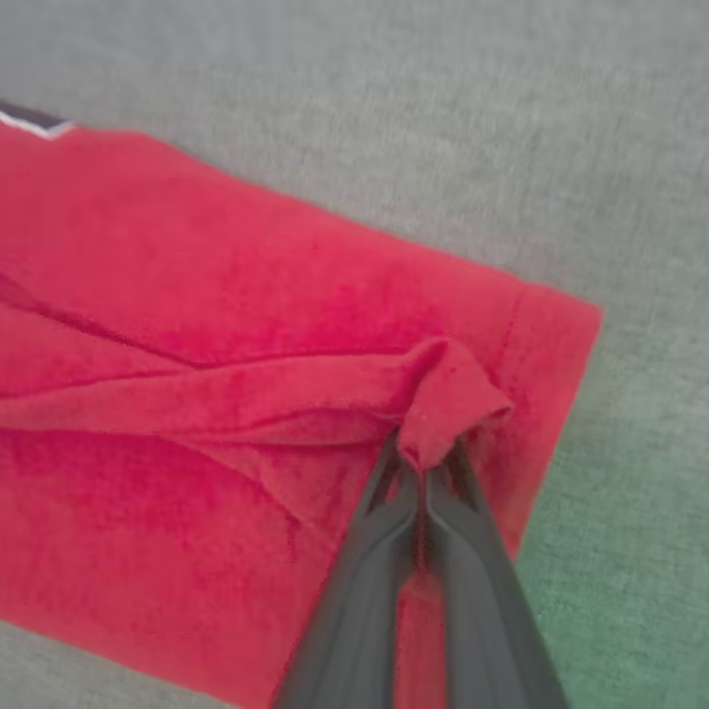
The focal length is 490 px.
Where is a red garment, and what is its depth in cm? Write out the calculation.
Location: (116, 353)
Edge pixels: (29, 628), (202, 164)
Size in pixels = sqrt((202 - 29)^2 + (628 - 164)^2) = 495 px
Actual size: about 13.0 cm
Depth = focal length * actual size / size in pixels = 490 * 13.0 / 495 = 12.9 cm
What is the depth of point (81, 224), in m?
0.13
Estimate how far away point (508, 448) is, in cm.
11.2
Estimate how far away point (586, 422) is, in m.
0.12
